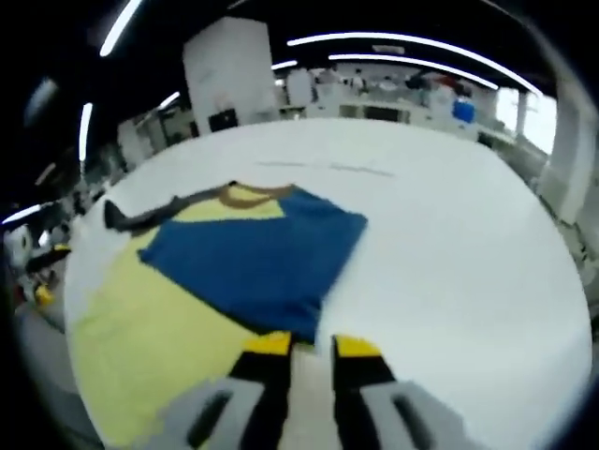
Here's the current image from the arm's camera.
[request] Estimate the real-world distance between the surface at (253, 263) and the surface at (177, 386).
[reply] 13.8 cm
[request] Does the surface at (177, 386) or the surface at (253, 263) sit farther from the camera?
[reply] the surface at (253, 263)
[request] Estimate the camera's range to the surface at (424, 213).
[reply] 22.3 cm
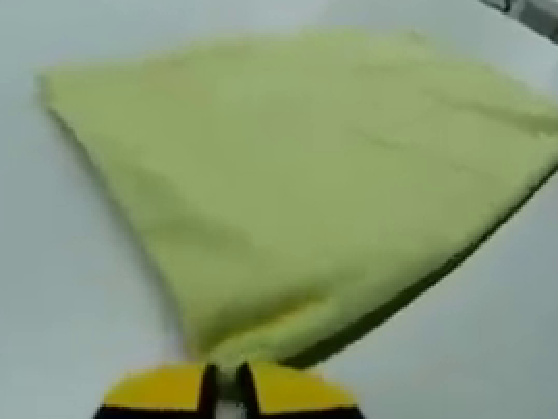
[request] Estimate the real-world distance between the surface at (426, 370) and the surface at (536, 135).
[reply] 24.6 cm
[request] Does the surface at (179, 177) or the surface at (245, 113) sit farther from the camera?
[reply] the surface at (245, 113)
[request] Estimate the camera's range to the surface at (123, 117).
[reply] 21.6 cm
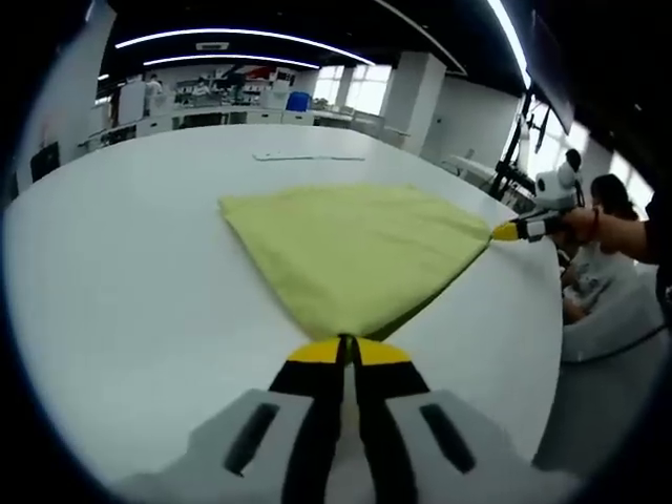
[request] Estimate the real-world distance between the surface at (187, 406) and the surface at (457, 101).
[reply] 566.4 cm
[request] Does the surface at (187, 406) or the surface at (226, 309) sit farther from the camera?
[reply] the surface at (226, 309)
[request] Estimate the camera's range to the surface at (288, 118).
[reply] 212.3 cm
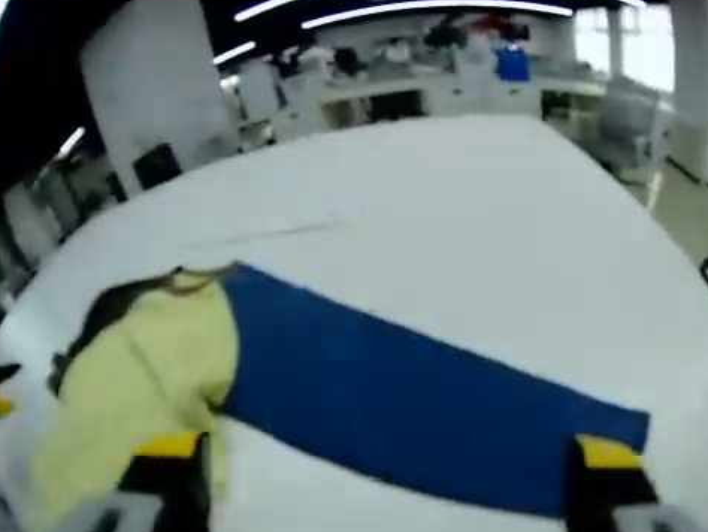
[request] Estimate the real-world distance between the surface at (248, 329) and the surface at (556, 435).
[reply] 27.7 cm
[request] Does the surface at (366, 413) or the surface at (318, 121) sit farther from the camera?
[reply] the surface at (318, 121)
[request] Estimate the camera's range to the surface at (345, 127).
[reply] 255.8 cm
